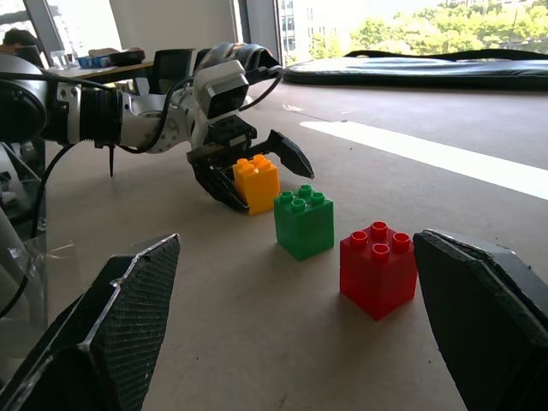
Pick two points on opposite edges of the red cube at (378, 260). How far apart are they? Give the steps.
True span ~ 5.5 cm
Endpoints: (378, 222), (378, 319)
Span in the image = 319 - 222 = 97 px
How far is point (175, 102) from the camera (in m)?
0.378
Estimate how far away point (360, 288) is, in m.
0.192
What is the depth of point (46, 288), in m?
0.247
